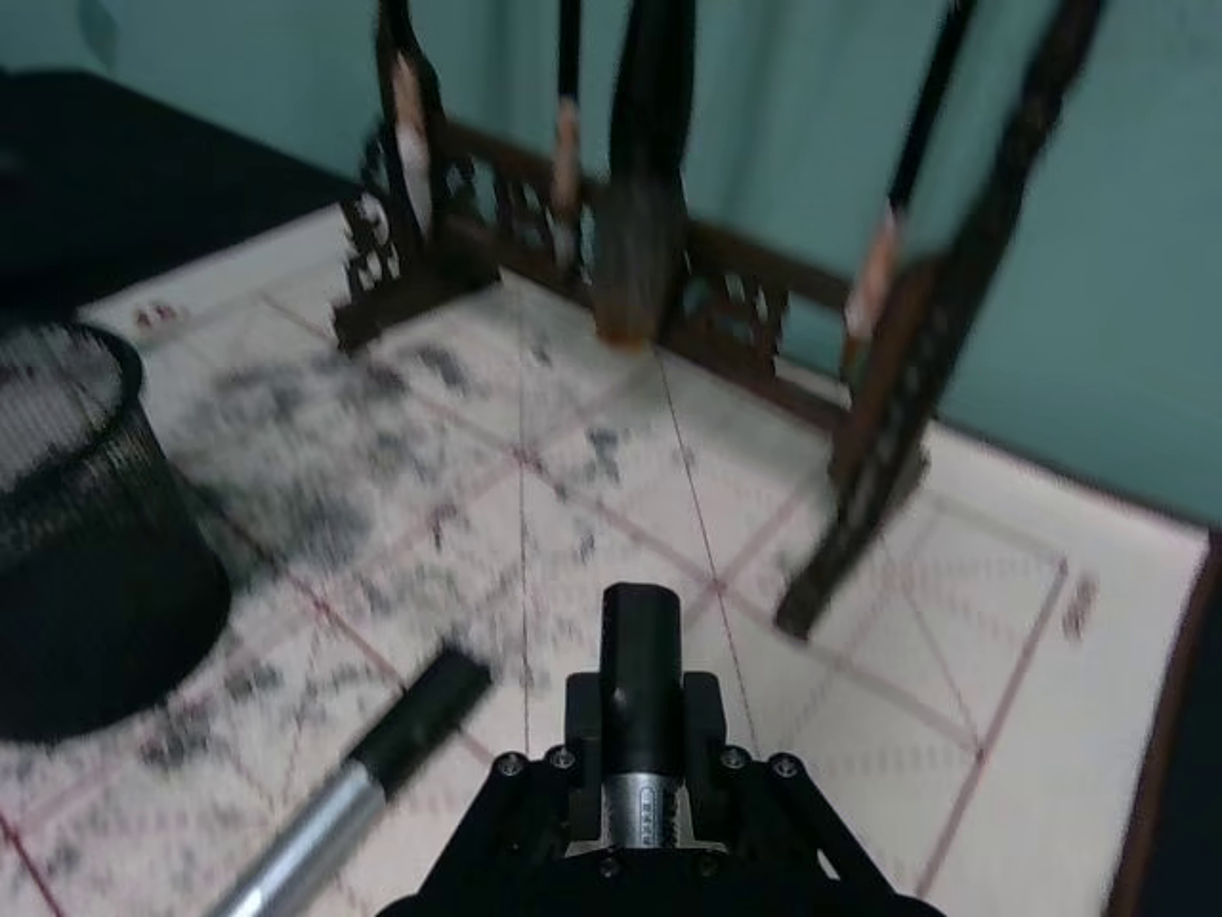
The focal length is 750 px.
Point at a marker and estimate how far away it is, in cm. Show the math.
Position in the image: (365, 795)
Edge pixels: (328, 774), (378, 818)
Size in the image = sqrt((378 - 328)^2 + (818 - 774)^2) = 67 px
Actual size ≈ 1.8 cm
Depth = focal length * actual size / size in the image = 750 * 1.8 / 67 = 20.1 cm
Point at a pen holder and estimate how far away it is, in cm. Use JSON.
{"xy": [77, 554], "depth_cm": 18.9}
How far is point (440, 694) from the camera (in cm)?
22.2
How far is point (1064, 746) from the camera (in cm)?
23.4
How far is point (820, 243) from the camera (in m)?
0.35
